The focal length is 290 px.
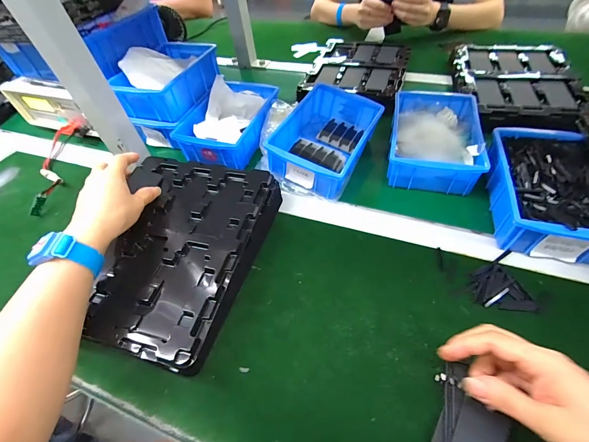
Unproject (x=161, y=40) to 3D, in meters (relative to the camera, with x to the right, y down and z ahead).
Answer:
(-0.282, -0.381, 0.618)

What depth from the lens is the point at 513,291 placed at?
0.349 m

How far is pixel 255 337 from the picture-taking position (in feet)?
1.131

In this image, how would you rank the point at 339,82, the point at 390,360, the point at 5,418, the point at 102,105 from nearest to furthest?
the point at 5,418 → the point at 390,360 → the point at 102,105 → the point at 339,82

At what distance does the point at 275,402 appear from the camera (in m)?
0.302

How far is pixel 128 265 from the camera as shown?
38.9cm

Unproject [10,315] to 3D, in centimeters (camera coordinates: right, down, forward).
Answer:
(-24.2, 8.0, 24.9)

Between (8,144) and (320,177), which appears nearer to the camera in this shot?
(320,177)

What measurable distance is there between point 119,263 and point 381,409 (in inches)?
14.00

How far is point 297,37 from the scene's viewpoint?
0.858 m

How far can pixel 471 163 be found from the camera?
0.438 m

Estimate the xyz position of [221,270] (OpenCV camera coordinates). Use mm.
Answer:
(-85, 58, 343)

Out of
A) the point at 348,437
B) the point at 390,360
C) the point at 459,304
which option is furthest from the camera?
the point at 459,304

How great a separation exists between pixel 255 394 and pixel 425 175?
14.65 inches

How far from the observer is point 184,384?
0.321 metres

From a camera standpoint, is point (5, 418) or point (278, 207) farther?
point (278, 207)

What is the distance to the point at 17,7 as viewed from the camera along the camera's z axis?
0.335 meters

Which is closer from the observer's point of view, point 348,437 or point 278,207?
point 348,437

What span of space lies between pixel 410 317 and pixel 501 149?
28.3 cm

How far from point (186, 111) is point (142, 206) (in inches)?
10.20

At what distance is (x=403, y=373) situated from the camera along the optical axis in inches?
12.03

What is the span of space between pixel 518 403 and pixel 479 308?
0.136 meters

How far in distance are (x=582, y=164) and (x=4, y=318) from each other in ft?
2.202
